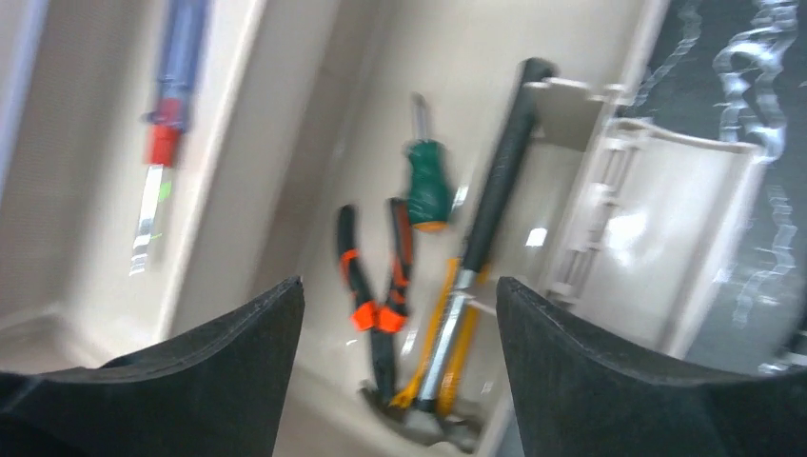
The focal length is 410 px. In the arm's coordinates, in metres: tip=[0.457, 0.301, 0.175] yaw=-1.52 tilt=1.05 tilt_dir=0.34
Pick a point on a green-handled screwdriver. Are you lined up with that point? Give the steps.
Green-handled screwdriver: at (429, 199)
Where the gripper would land if it went straight down: (496, 281)
Offset right in the picture ≈ -0.040 m
Offset up in the picture ≈ 0.057 m
Picture right, in the arm's axes = (cos(yaw), sin(yaw)) = (cos(-1.52), sin(-1.52)) = (0.051, -0.999)
Picture up, in the arm's axes = (-sin(yaw), cos(yaw)) = (0.999, 0.051)
Move = offset right × picture right + offset up × picture up = -0.040 × (0.051, -0.999) + 0.057 × (0.999, 0.051) = (0.055, 0.043) m
Goal = tip + move = (0.457, 0.301) + (0.055, 0.043) = (0.512, 0.344) m
Distance to move = √(0.055² + 0.043²) = 0.070 m
Lined up (within 0.02 m)? 0.070 ≥ 0.02, so no
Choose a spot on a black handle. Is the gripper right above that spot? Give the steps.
Black handle: at (514, 128)
Where the gripper would land if it went straight down: (496, 281)
Offset right in the picture ≈ 0.021 m
Offset up in the picture ≈ 0.096 m
Picture right, in the arm's axes = (cos(yaw), sin(yaw)) = (cos(-1.52), sin(-1.52)) = (0.051, -0.999)
Picture up, in the arm's axes = (-sin(yaw), cos(yaw)) = (0.999, 0.051)
Move = offset right × picture right + offset up × picture up = 0.021 × (0.051, -0.999) + 0.096 × (0.999, 0.051) = (0.097, -0.016) m
Goal = tip + move = (0.457, 0.301) + (0.097, -0.016) = (0.554, 0.285) m
Distance to move = √(0.097² + (-0.016)²) = 0.098 m
Lined up (within 0.02 m)? 0.098 ≥ 0.02, so no
